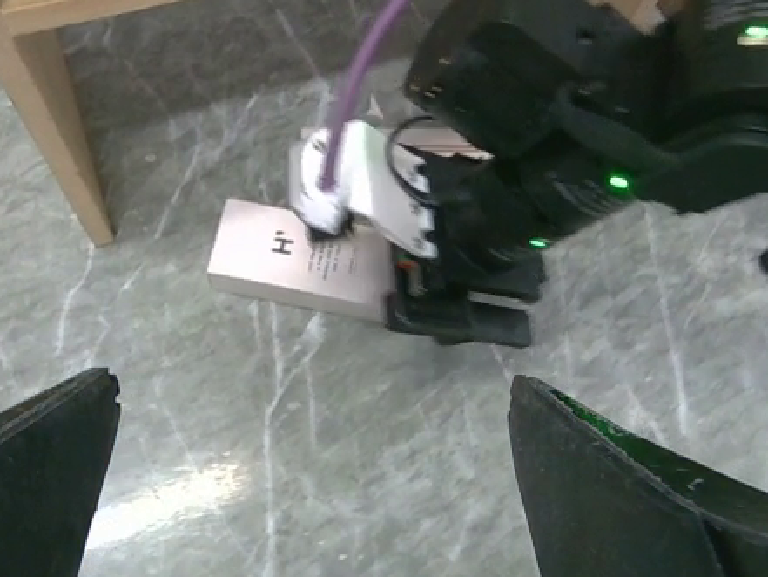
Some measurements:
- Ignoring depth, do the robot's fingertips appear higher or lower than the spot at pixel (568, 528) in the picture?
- Higher.
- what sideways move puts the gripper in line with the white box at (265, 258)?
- Left: 4.6 cm.
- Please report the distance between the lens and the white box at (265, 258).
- ~45.0 cm.
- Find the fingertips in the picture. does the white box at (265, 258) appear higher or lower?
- Higher.
